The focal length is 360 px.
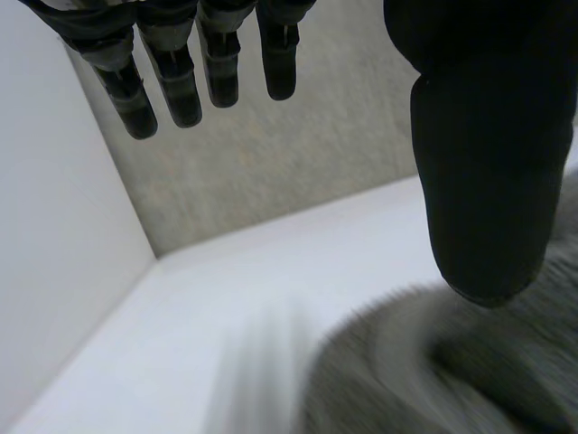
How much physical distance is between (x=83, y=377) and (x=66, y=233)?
221 millimetres

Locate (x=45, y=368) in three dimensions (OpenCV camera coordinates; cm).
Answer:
(-27.9, 17.0, 40.1)

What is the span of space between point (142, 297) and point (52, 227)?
17.0 cm

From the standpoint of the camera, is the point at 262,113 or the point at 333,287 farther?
the point at 262,113

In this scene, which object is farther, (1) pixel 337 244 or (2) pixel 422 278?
(1) pixel 337 244

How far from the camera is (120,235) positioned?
2.173 feet

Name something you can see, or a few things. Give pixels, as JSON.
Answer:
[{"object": "towel", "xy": [424, 371]}]

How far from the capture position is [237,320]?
0.411m

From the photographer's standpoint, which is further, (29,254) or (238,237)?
(238,237)

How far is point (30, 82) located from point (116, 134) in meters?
0.191

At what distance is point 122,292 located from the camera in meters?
0.601

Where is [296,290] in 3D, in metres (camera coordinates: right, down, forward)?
(0.008, 0.087, 0.439)

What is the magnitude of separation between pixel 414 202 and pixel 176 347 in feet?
1.452

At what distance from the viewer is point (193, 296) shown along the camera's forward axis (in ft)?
1.700

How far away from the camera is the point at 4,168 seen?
436 mm

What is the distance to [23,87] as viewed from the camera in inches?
20.38

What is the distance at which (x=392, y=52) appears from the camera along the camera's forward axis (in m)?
0.695

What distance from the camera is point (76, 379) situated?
390mm
